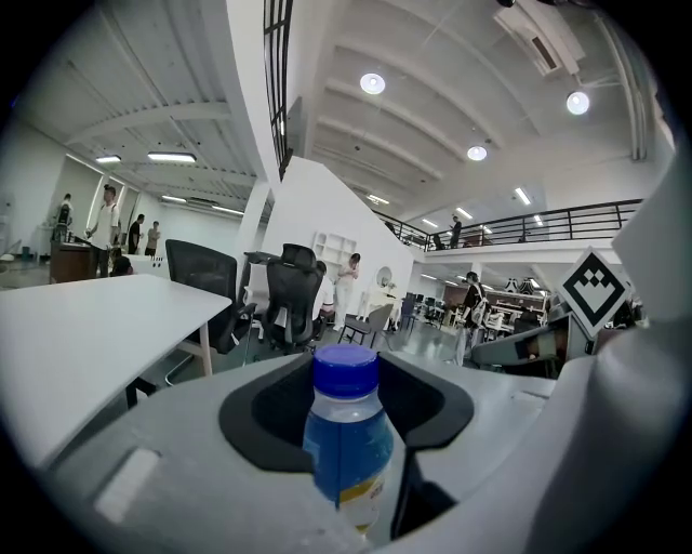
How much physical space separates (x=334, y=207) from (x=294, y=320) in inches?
125.71

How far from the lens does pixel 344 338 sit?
102.87 inches

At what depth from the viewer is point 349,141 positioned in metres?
5.208

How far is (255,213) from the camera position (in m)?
2.577

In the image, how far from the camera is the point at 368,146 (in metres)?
5.321

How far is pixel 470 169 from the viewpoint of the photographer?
4704mm

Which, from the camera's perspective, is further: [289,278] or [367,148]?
[367,148]

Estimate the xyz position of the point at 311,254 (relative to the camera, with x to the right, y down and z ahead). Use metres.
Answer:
(-0.256, -0.155, 1.270)

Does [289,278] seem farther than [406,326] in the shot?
No

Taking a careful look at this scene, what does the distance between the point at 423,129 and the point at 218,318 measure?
265.88 inches

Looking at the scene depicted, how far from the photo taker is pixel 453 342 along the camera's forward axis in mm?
3657

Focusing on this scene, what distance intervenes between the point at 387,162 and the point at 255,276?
6.797m

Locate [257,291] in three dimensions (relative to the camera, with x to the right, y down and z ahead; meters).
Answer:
(-1.160, 0.230, 2.045)

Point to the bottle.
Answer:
(347,444)

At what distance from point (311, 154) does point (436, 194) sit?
18.880 ft

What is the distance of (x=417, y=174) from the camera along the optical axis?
6.135 m

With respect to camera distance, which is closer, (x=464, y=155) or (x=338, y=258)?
(x=338, y=258)

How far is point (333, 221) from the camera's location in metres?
3.774
